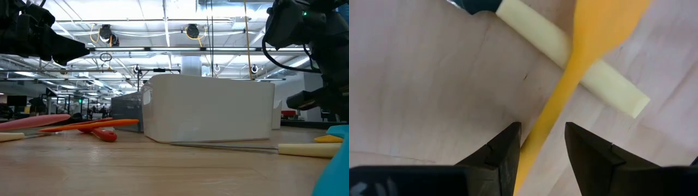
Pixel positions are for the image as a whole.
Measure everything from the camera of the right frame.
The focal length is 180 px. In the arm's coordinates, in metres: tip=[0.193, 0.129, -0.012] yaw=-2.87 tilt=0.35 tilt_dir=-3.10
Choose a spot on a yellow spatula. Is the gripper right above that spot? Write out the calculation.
Yellow spatula: at (578, 57)
Spot straight below the gripper: (540, 129)
Gap right in the image ≈ 0.020 m
Gap up in the image ≈ 0.043 m
Image right, in the arm's axes = (cos(yaw), sin(yaw)) = (cos(-2.87), sin(-2.87)) = (-0.963, -0.268)
Image up, in the arm's axes = (-sin(yaw), cos(yaw)) = (0.268, -0.963)
Move = gap right × image right + gap up × image up = 0.020 × (-0.963, -0.268) + 0.043 × (0.268, -0.963) = (-0.008, -0.047) m
New position = tip + move = (0.193, 0.129) + (-0.008, -0.047) = (0.185, 0.082) m
Distance to move = √((-0.008)² + (-0.047)²) = 0.048 m
Lined up (within 0.02 m)? 0.048 ≥ 0.02, so no
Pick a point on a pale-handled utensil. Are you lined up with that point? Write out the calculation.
Pale-handled utensil: at (600, 79)
Spot straight below the gripper: (540, 129)
Gap right in the image ≈ 0.032 m
Gap up in the image ≈ 0.032 m
Image right, in the arm's axes = (cos(yaw), sin(yaw)) = (cos(-2.87), sin(-2.87)) = (-0.963, -0.268)
Image up, in the arm's axes = (-sin(yaw), cos(yaw)) = (0.268, -0.963)
Move = gap right × image right + gap up × image up = 0.032 × (-0.963, -0.268) + 0.032 × (0.268, -0.963) = (-0.022, -0.039) m
New position = tip + move = (0.193, 0.129) + (-0.022, -0.039) = (0.171, 0.090) m
Distance to move = √((-0.022)² + (-0.039)²) = 0.045 m
Lined up (within 0.02 m)? 0.045 ≥ 0.02, so no
